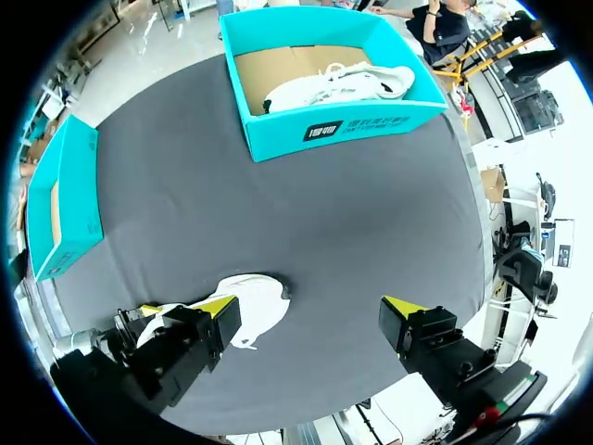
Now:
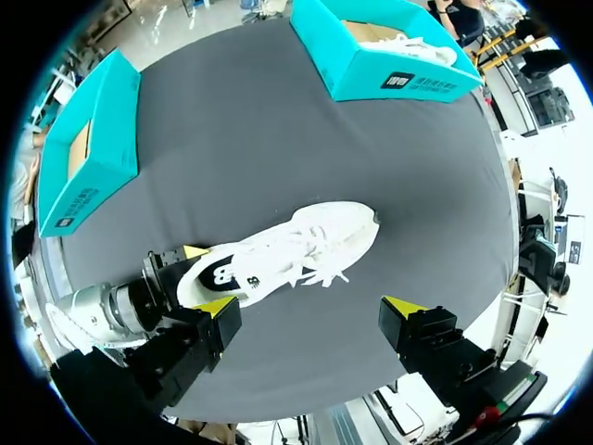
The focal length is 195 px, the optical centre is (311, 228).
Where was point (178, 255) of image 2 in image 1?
[138, 313]
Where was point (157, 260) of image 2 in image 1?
[125, 316]
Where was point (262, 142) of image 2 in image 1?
[190, 216]
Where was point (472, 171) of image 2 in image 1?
[429, 211]
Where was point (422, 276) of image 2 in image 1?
[358, 328]
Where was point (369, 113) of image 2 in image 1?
[295, 170]
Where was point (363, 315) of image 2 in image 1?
[296, 361]
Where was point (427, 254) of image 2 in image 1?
[362, 309]
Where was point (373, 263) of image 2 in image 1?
[299, 321]
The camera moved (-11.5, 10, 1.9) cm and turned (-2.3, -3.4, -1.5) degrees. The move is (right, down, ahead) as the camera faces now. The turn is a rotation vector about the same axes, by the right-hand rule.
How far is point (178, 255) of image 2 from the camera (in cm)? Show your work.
Match in image 1: (138, 313)
Lens distortion: too large to triangulate
Depth by eye ≈ 23.3 cm
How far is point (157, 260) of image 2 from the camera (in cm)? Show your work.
Match in image 1: (125, 316)
Lens distortion: too large to triangulate
Depth by eye ≈ 21.6 cm
